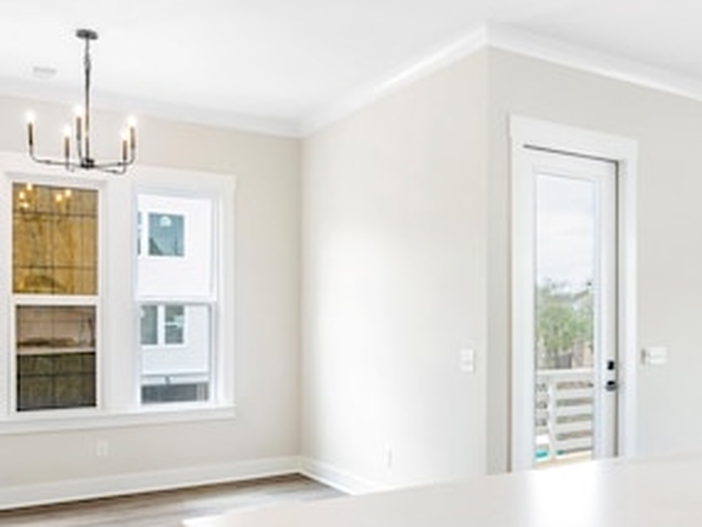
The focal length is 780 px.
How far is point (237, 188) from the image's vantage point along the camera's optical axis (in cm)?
614

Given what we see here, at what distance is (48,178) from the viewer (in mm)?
5616

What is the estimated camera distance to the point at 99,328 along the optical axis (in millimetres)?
5716

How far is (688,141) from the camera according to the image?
4.85 meters

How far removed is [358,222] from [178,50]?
1557mm

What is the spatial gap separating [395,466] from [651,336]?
5.94ft

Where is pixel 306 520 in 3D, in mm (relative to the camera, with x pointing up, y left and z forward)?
(-520, 85, 1553)

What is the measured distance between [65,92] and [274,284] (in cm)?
194

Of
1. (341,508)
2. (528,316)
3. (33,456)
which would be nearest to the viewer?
(341,508)

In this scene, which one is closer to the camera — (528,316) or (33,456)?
(528,316)

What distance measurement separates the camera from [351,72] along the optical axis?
503 cm

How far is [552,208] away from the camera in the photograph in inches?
175

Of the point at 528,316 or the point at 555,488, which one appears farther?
the point at 528,316

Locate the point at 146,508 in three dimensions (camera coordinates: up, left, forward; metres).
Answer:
(-1.62, 1.32, 5.22)

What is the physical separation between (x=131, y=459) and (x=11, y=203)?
1916mm

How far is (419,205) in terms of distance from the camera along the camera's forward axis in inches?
186

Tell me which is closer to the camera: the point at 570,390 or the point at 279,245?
the point at 570,390

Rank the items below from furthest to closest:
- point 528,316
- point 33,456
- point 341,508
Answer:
point 33,456
point 528,316
point 341,508

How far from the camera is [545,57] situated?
14.1ft

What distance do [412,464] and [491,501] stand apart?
10.4ft

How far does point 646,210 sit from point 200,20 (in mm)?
2755

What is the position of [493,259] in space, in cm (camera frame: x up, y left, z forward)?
(2, -77, 411)

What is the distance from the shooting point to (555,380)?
4.35m
